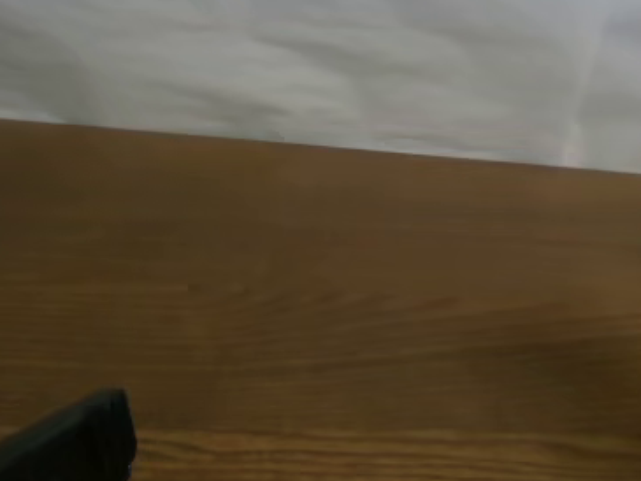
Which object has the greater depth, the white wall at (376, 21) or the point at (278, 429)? white wall at (376, 21)
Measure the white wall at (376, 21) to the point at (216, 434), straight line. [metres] 0.43
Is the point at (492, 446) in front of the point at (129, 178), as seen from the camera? Yes.
